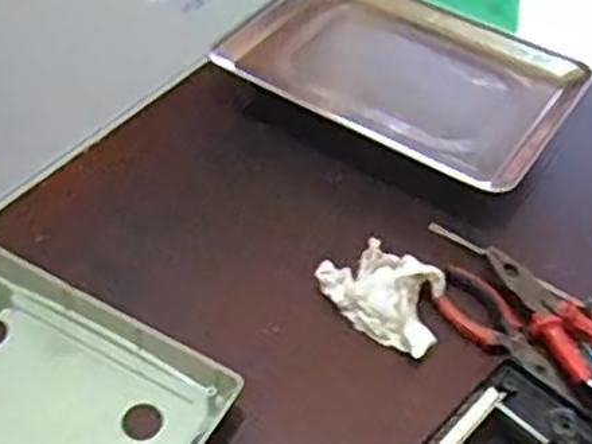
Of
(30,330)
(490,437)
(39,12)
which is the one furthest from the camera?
(39,12)

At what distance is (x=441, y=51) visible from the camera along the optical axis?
0.88 m

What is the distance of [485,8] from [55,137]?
0.89 meters

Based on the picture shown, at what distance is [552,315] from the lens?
0.66 metres

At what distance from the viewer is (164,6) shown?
1.36m

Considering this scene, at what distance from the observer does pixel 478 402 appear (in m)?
0.54

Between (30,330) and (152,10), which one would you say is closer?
(30,330)

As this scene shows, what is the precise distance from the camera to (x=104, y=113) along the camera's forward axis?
4.407ft

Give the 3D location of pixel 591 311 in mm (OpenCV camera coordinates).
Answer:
(239, 72, 665)

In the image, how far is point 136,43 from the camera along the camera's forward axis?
1.36 meters

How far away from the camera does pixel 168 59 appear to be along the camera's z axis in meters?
1.39

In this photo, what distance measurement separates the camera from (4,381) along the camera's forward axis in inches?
23.89

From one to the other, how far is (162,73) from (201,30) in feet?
0.36

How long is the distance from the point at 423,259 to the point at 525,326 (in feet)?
0.36

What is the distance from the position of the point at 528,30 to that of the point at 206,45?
137.7cm

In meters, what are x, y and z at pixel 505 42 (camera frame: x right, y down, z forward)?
(0.221, -0.190, 0.864)

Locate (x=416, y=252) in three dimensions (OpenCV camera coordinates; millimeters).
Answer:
(107, 27, 724)

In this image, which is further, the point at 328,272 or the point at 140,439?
the point at 328,272

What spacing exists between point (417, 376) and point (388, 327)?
0.04 m

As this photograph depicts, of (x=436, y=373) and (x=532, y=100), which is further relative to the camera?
(x=532, y=100)

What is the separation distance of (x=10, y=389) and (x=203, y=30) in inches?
37.78

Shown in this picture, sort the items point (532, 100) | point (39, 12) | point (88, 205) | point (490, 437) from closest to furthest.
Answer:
point (490, 437) < point (88, 205) < point (532, 100) < point (39, 12)

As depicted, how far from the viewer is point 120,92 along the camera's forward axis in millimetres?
1362
